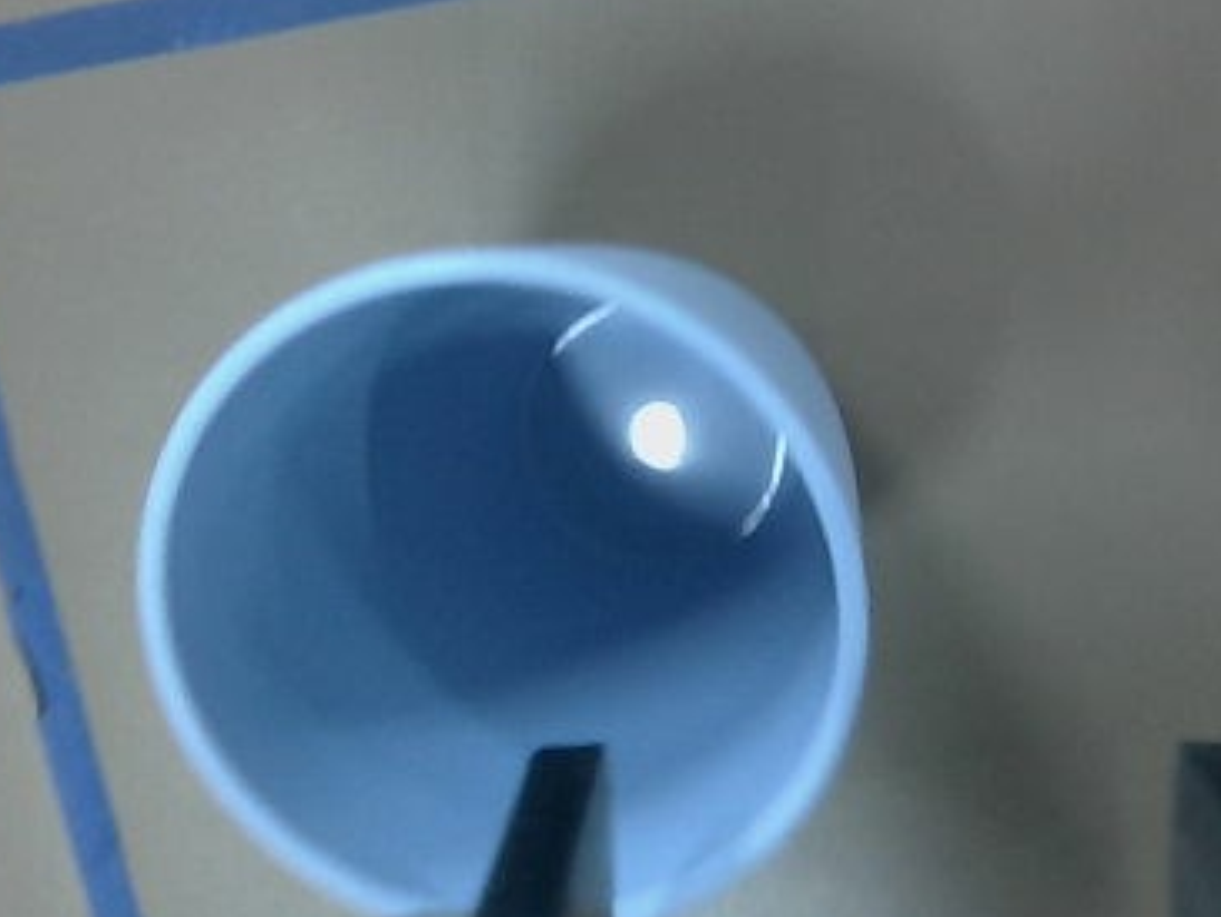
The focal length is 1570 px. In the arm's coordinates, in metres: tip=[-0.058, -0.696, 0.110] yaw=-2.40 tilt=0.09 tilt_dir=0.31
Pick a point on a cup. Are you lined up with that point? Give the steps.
Cup: at (493, 503)
Going straight down, the gripper lands at: (916, 560)
Offset right in the image ≈ -0.069 m
Offset up in the image ≈ 0.013 m
Image right, in the arm's axes = (cos(yaw), sin(yaw)) = (cos(-2.40), sin(-2.40)) = (-0.737, -0.675)
Image up, in the arm's axes = (-sin(yaw), cos(yaw)) = (0.675, -0.737)
Move = offset right × image right + offset up × image up = -0.069 × (-0.737, -0.675) + 0.013 × (0.675, -0.737) = (0.060, 0.037) m
New position = tip + move = (-0.058, -0.696) + (0.060, 0.037) = (0.002, -0.659) m
Length of the move = √(0.060² + 0.037²) = 0.070 m
Lined up (within 0.02 m)? 0.070 ≥ 0.02, so no
